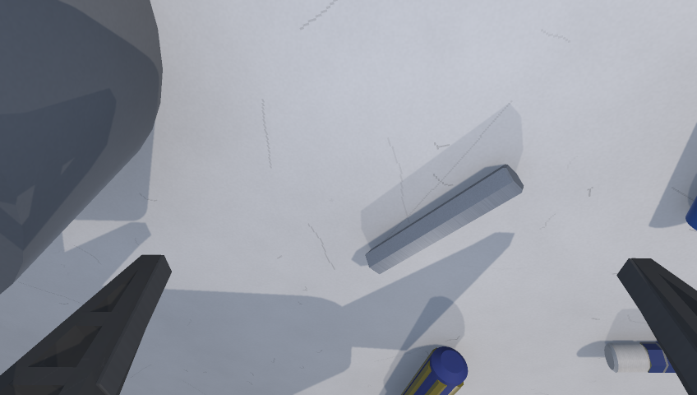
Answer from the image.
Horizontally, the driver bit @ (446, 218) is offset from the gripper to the right.
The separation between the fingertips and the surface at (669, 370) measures 5.0 inches.
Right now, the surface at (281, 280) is 2.8 inches from the gripper tips.
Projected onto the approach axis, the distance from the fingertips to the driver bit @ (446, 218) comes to 0.8 inches.
